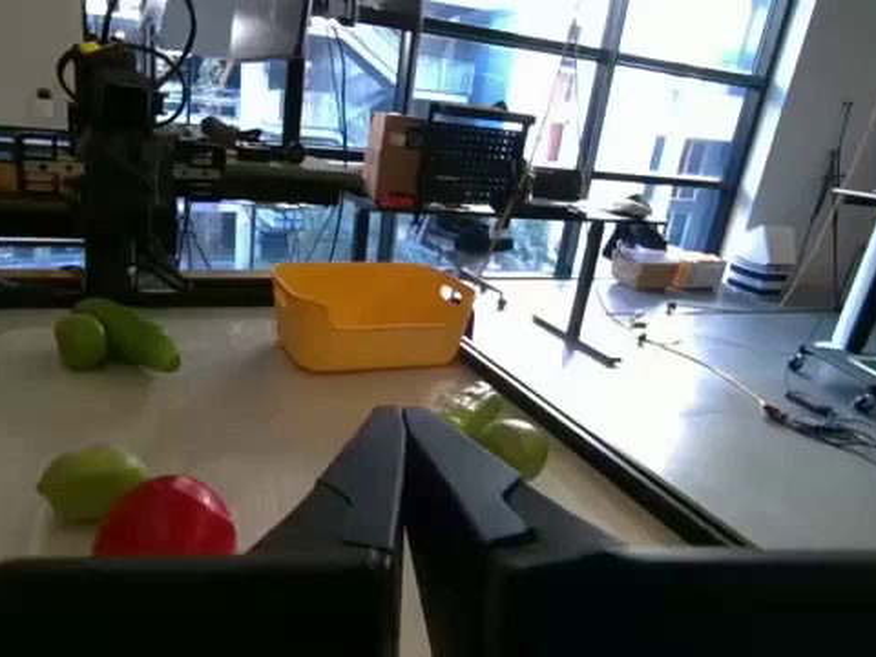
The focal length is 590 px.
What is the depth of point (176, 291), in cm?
73.7
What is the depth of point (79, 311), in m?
0.58
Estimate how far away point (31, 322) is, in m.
0.64
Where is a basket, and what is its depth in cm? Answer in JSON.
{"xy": [356, 329], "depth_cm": 56.8}
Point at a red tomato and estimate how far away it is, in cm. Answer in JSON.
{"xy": [166, 519], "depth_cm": 28.2}
